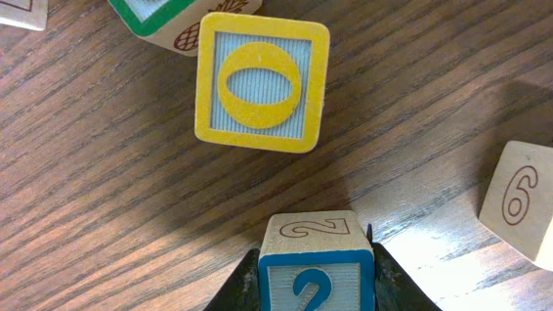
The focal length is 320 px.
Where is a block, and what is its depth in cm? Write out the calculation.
Position in the image: (316, 259)
Endpoints: (259, 274), (373, 274)
Size in pixels = 373 − 259 = 114 px
Physical size ≈ 2.9 cm
Depth = focal length × physical size / size in pixels = 320 × 2.9 / 114 = 8.1 cm
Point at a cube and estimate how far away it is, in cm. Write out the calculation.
Position in the image: (264, 53)
Endpoints: (253, 147), (267, 18)
Size in pixels = √((267 − 253)² + (147 − 18)²) = 130 px
Physical size ≈ 3.0 cm
Depth = focal length × physical size / size in pixels = 320 × 3.0 / 130 = 7.4 cm
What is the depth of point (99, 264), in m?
0.12
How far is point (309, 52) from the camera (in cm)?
7.3
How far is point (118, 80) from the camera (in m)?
0.10
